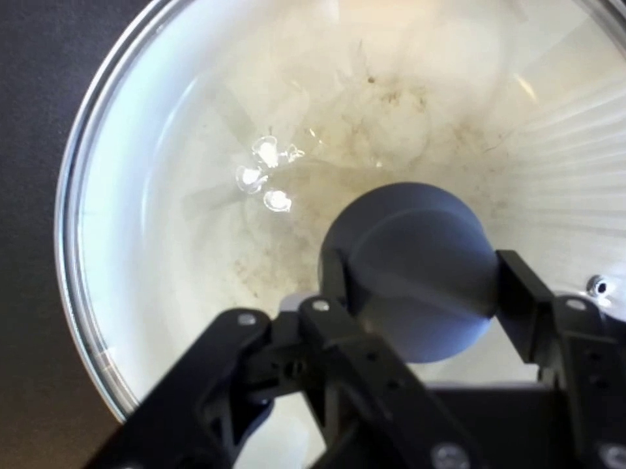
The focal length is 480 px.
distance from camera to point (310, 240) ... 27.6 cm
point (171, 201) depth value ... 25.8 cm
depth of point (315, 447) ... 25.2 cm
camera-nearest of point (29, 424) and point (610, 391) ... Point (610, 391)
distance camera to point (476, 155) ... 26.4 cm
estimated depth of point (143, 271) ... 25.4 cm
